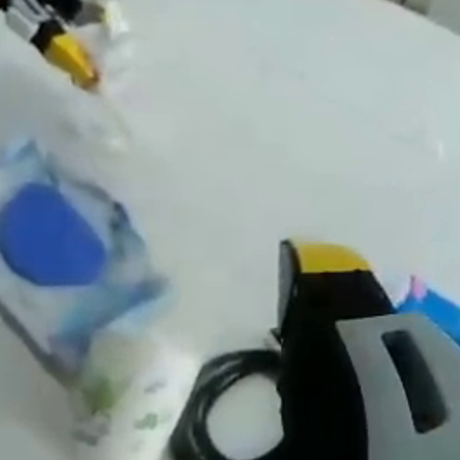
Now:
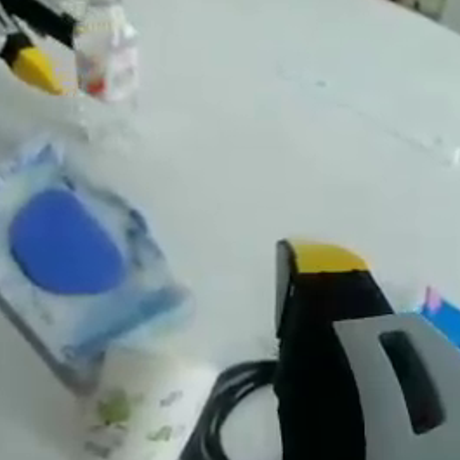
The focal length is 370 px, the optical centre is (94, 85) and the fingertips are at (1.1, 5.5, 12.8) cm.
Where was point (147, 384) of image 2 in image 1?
[132, 373]
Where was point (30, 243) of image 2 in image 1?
[15, 236]
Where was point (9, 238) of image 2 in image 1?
out of view
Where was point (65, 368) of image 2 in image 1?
[51, 359]
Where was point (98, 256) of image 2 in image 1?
[82, 247]
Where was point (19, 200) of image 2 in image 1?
[4, 194]
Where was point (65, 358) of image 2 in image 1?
[51, 348]
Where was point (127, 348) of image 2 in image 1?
[111, 337]
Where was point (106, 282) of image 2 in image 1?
[90, 273]
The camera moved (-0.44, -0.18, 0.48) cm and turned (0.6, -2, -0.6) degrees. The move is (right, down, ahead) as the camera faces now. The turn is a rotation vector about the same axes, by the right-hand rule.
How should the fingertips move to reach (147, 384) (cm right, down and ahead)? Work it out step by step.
In image 1: (132, 373)
Lens distortion: too large to triangulate
Depth by eye ≈ 13.9 cm
Right of the camera ≈ 2.7 cm
Down from the camera ≈ 15.1 cm
From the fingertips = (right, down, depth) − fingertips = (2.7, 15.1, 13.9) − (1.1, 5.5, 12.8) = (1.6, 9.6, 1.1) cm
Would closing now pinch that exact spot? no
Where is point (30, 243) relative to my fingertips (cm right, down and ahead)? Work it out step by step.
In image 1: (15, 236)
Lens distortion: too large to triangulate
Depth by eye ≈ 27.3 cm
Right of the camera ≈ -5.1 cm
Down from the camera ≈ 12.7 cm
From the fingertips = (right, down, depth) − fingertips = (-5.1, 12.7, 27.3) − (1.1, 5.5, 12.8) = (-6.2, 7.2, 14.5) cm
Would closing now pinch that exact spot? no
